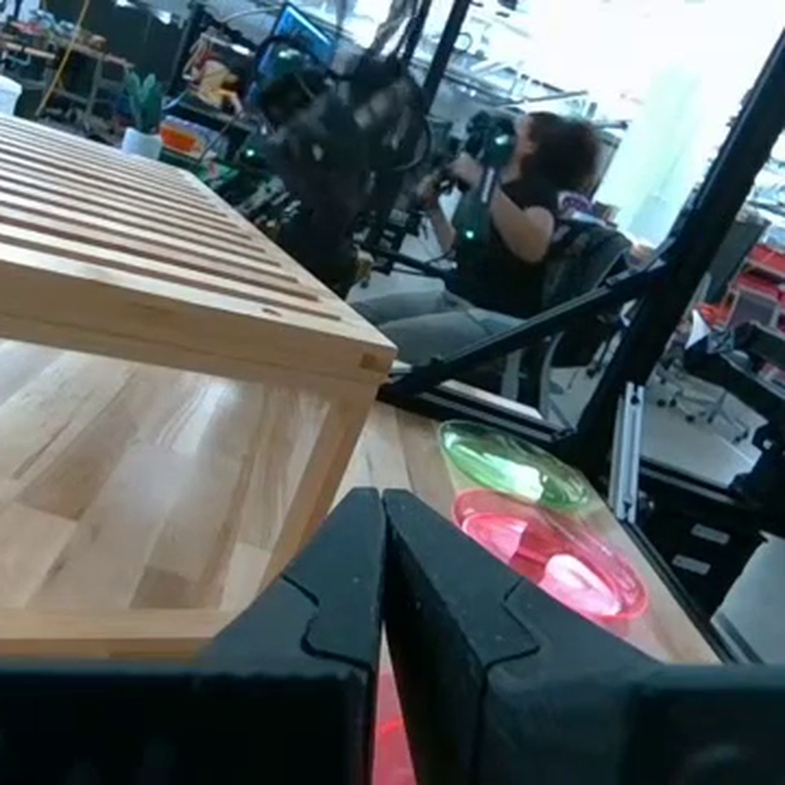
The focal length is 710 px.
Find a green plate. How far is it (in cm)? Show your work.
Location: (496, 459)
Endpoints: (439, 440), (589, 494)
Apparent span = √((589 - 439)² + (494 - 440)²) = 159 px
Actual span ≈ 16.5 cm
Distance = focal length × actual span / apparent span = 710 × 16.5 / 159 = 73.7 cm
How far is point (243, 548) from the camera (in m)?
0.436
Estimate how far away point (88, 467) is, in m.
0.460
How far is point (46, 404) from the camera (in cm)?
51.8
